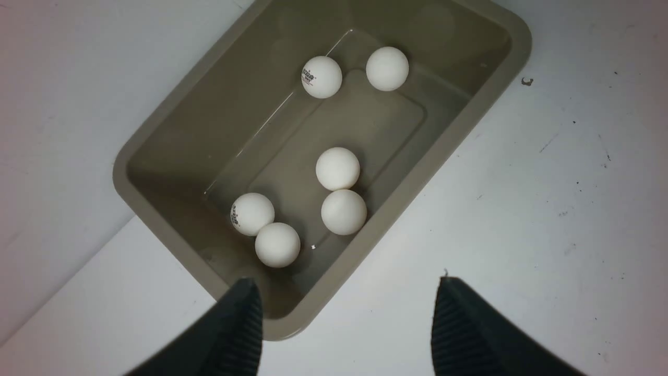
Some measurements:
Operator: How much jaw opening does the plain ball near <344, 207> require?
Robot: 0.040 m.
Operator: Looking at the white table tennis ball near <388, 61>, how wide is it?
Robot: 0.041 m.
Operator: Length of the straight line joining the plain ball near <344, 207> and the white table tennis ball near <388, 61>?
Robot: 0.148 m.
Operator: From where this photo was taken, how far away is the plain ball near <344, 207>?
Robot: 0.404 m.
